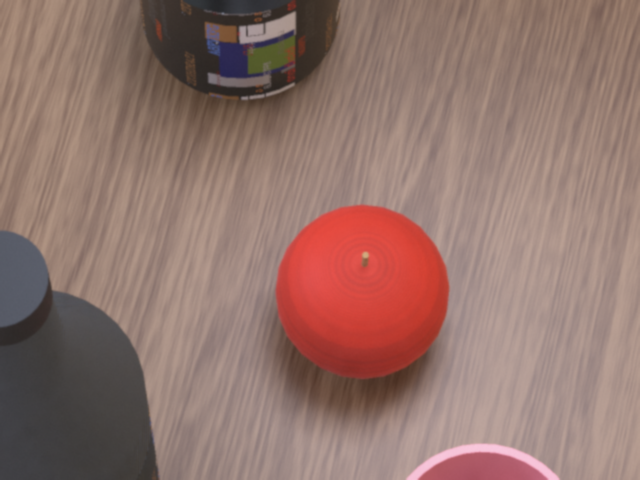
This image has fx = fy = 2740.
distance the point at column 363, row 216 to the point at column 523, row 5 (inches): 6
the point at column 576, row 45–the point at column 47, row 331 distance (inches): 16
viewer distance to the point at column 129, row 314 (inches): 44
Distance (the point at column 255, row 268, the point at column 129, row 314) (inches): 2
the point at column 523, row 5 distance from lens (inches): 46
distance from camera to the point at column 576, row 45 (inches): 45
